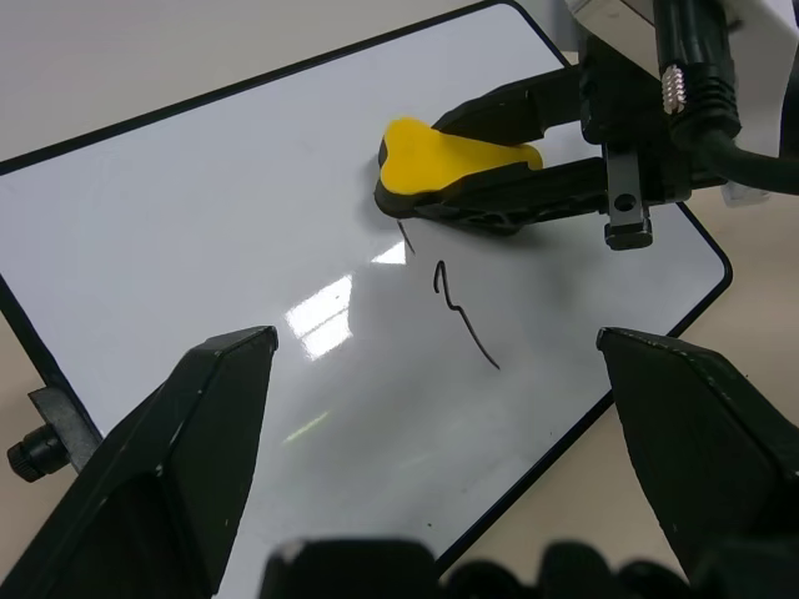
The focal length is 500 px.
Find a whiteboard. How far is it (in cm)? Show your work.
Pixel: (437, 433)
Edge pixels: (229, 96), (512, 484)
Span in the image = √((512 − 229)² + (484 − 96)²) = 480 px
Physical span ≈ 19.4 cm
Depth = focal length × physical span / span in the image = 500 × 19.4 / 480 = 20.2 cm
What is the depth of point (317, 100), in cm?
21.7
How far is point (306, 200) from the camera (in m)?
0.201
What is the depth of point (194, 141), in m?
0.195
